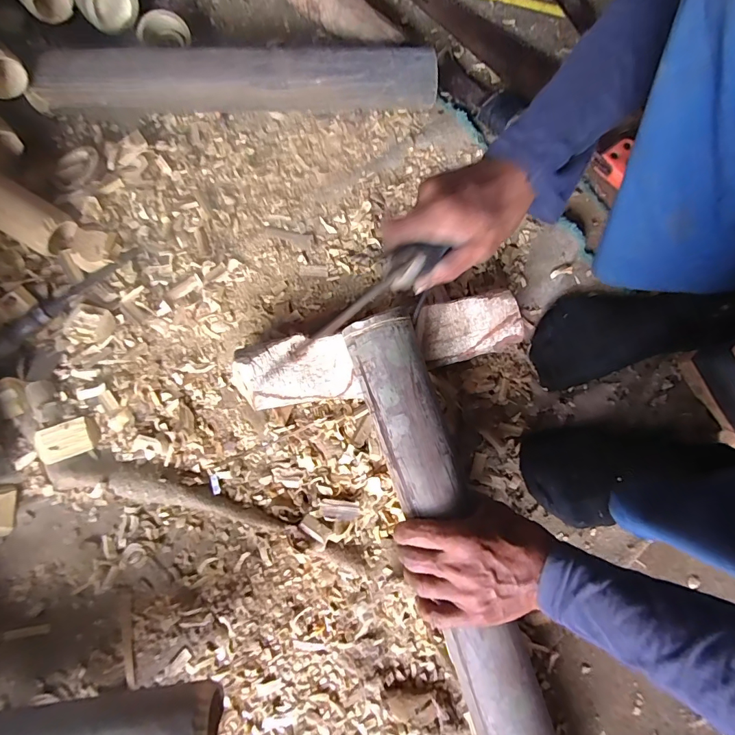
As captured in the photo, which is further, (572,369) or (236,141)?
(236,141)

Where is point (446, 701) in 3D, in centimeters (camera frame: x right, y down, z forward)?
(8.5, 35.2, 45.0)

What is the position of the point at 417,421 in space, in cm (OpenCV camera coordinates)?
(5.0, 5.1, 40.3)

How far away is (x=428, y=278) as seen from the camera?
1.185ft

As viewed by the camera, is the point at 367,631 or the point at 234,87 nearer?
the point at 367,631

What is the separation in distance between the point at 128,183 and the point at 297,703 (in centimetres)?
64.7

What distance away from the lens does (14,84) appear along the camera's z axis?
0.508 meters

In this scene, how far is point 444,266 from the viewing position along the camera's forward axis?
35.7 cm

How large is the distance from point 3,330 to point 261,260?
307 millimetres

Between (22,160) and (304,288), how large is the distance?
0.386 m

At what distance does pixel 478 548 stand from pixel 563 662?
9.23 inches

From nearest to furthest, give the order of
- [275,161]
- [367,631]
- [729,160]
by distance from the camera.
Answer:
[729,160], [367,631], [275,161]

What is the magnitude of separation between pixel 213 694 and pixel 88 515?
241 mm

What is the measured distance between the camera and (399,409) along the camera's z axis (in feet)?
1.328

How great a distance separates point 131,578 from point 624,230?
0.607 metres

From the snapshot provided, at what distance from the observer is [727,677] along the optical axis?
0.264 m

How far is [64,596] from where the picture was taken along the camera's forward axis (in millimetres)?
470

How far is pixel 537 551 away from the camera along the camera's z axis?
0.362 metres

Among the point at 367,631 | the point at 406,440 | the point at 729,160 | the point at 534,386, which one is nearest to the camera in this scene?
the point at 729,160

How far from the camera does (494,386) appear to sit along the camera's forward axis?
0.516m

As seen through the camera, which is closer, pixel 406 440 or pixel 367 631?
pixel 406 440

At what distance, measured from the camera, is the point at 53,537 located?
0.483 metres

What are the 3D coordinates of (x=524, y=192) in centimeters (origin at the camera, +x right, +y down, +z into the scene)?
(13.3, -14.8, 34.4)
